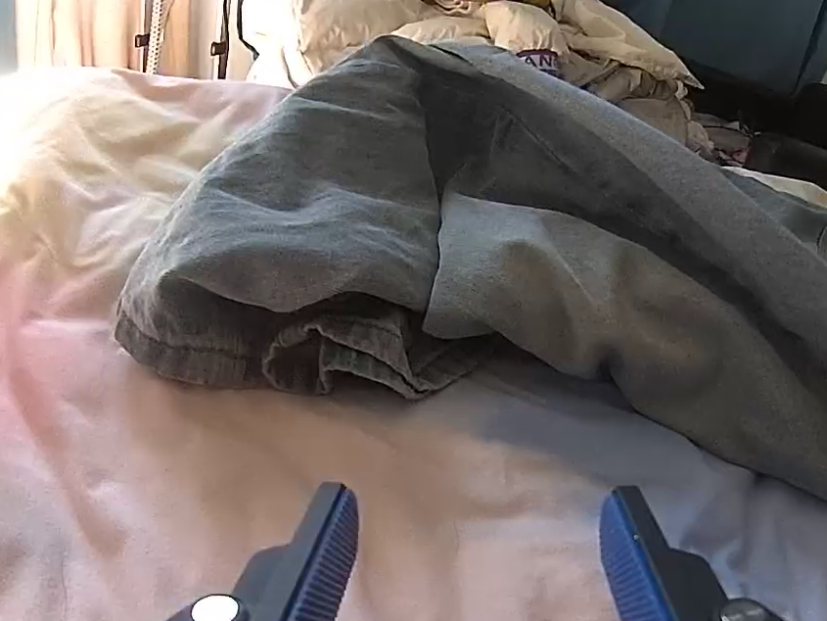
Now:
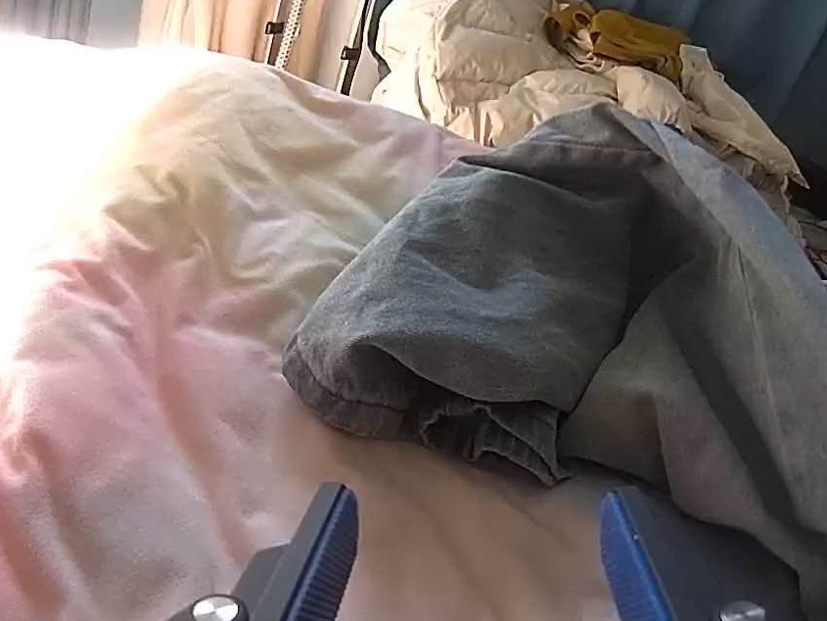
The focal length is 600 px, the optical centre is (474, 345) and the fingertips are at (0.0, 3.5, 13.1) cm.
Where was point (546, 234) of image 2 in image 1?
[352, 159]
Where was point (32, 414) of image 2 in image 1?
out of view
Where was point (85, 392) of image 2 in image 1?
out of view
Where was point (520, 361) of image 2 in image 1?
[330, 255]
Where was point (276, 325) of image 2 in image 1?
[117, 301]
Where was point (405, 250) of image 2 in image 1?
[205, 188]
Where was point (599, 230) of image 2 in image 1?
[409, 149]
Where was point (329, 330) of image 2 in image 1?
[143, 280]
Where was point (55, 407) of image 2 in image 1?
out of view
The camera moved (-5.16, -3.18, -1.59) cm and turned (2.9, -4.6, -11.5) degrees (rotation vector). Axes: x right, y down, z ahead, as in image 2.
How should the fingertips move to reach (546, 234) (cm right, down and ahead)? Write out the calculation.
Match in image 1: (352, 159)
Lens distortion: small
Without the rotation = (352, 159) rotated by (-2.9, 4.6, 11.5) degrees = (438, 178)
Disparity in x = 438 - 546 = -108 px
Pixels from centre = 438 - 474 = -36 px
Depth = (focal length × move right - pixels from centre × move ahead) / disparity = (600 × (-5.16) - (-36) × (-1.59)) / (-108) = (-3096 - 57.24) / (-108) = -3153.24 / (-108) = 29.2 cm
Right of the camera = (x - centre x) × depth / focal length = (546 - 474) × 29.2 / 600 = 3.5 cm
Down from the camera = (y - centre y) × depth / focal length = (234 - 345) × 29.2 / 600 = -5.4 cm
From the fingertips = (right, down, depth) - fingertips = (3.5, -5.4, 29.2) - (0.0, 3.5, 13.1) = (3.5, -8.9, 16.1) cm
Would closing now pinch that exact spot? no
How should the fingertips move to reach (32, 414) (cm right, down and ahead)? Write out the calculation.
Match in image 1: out of view, so can't triangulate
Depth ≈ 18.5 cm
Right of the camera ≈ -17.1 cm
Down from the camera ≈ 2.7 cm
From the fingertips = (right, down, depth) - fingertips = (-17.1, 2.7, 18.5) - (0.0, 3.5, 13.1) = (-17.1, -0.8, 5.4) cm
Would closing now pinch that exact spot? no
